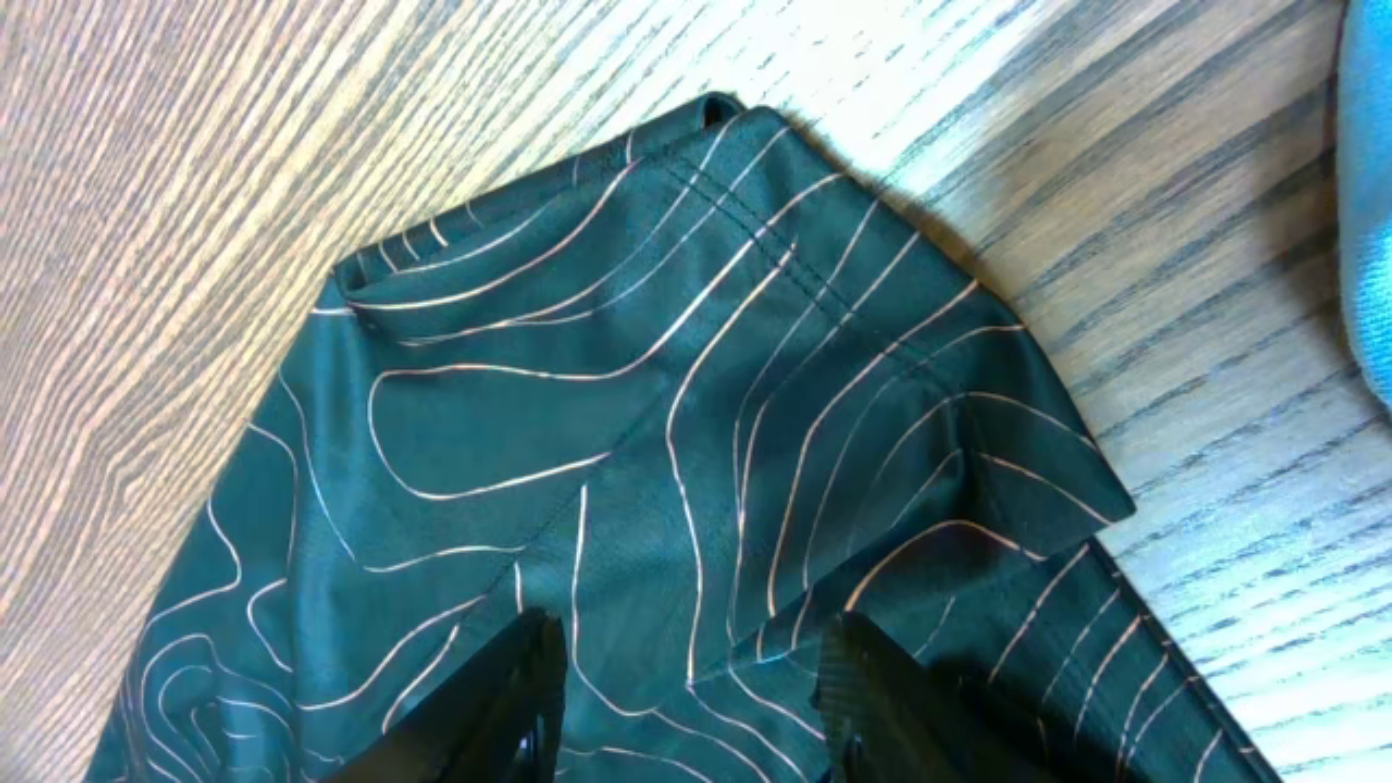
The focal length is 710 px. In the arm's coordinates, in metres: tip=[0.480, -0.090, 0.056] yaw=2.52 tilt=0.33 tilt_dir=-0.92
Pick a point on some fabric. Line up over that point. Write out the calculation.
Fabric: at (660, 412)
Where the gripper would land: (774, 478)
Offset right in the picture: about -0.026 m
Offset up in the picture: about 0.010 m
Picture right, in the arm's axes = (cos(yaw), sin(yaw)) = (cos(2.52), sin(2.52)) = (-0.813, 0.582)
Picture up, in the arm's axes = (-sin(yaw), cos(yaw)) = (-0.582, -0.813)
Move = offset right * picture right + offset up * picture up = -0.026 * (-0.813, 0.582) + 0.010 * (-0.582, -0.813) = (0.015, -0.023) m
Target = tip + move = (0.480, -0.090) + (0.015, -0.023) = (0.495, -0.113) m
Length of the move = sqrt(0.015^2 + (-0.023)^2) = 0.027 m
Lined up before the move (within 0.02 m)? 0.027 >= 0.02, so no
